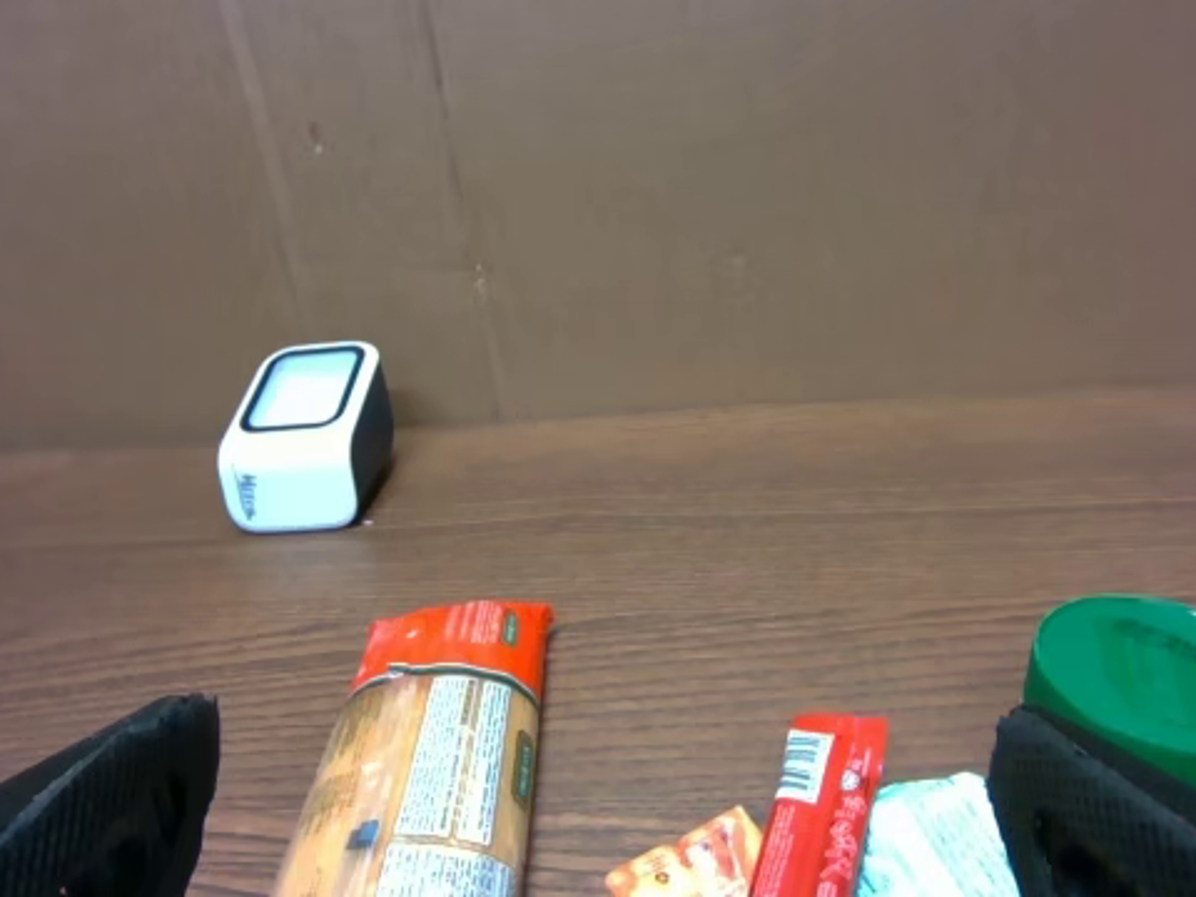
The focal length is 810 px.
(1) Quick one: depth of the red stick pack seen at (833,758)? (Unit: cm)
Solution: Depth: 27.1 cm.
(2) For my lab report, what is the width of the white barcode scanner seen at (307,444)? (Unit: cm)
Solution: Around 10.8 cm across.
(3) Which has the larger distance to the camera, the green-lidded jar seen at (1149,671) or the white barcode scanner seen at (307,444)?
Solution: My answer is the white barcode scanner.
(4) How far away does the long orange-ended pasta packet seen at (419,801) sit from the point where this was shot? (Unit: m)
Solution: Close to 0.275 m.
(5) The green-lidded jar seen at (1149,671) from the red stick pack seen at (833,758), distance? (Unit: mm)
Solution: That's roughly 98 mm.
